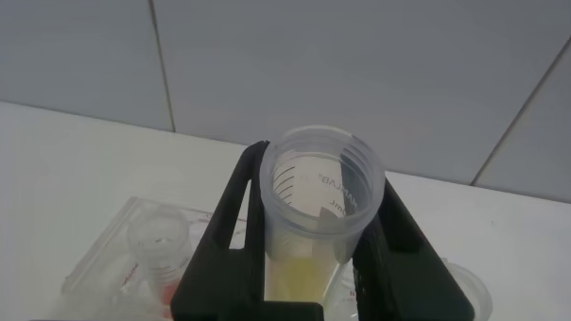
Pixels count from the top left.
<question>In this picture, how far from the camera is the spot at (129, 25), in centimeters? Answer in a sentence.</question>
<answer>The distance between the camera and the spot at (129, 25) comes out to 34.3 centimetres.</answer>
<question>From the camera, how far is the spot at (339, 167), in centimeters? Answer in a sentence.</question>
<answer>Relative to the camera, the spot at (339, 167) sits at a depth of 11.1 centimetres.</answer>
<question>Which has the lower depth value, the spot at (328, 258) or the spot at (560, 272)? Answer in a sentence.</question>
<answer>Of the spot at (560, 272) and the spot at (328, 258), the one nearer the lens is the spot at (328, 258).</answer>
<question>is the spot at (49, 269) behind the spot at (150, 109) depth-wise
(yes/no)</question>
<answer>No</answer>
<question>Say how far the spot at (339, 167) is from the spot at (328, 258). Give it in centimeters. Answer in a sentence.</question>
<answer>The actual distance between the spot at (339, 167) and the spot at (328, 258) is close to 3.4 centimetres.</answer>
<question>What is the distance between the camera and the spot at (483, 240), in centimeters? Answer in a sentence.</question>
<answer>The distance between the camera and the spot at (483, 240) comes out to 32.3 centimetres.</answer>
